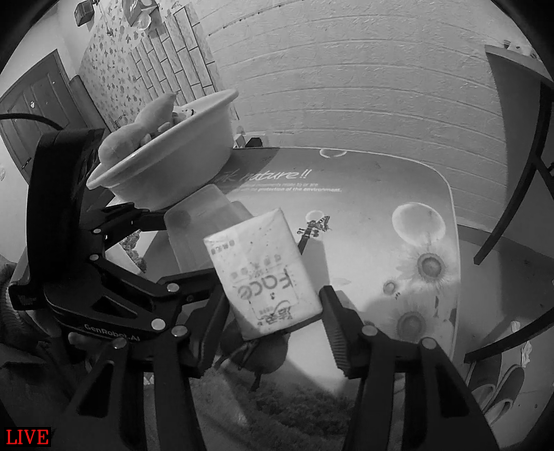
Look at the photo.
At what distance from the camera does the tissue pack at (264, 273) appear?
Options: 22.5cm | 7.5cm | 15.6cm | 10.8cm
10.8cm

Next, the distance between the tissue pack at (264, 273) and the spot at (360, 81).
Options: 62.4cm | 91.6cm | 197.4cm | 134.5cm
62.4cm

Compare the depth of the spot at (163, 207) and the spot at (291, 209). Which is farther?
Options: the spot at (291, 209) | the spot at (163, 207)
the spot at (163, 207)

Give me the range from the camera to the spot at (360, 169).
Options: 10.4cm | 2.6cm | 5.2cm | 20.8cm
20.8cm

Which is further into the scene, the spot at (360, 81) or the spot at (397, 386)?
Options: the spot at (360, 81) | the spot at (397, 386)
the spot at (360, 81)

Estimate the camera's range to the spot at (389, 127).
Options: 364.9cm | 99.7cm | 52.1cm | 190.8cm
52.1cm

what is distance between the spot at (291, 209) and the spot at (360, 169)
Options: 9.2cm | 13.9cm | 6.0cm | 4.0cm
9.2cm

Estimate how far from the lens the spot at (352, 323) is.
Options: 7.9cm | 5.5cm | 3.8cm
7.9cm

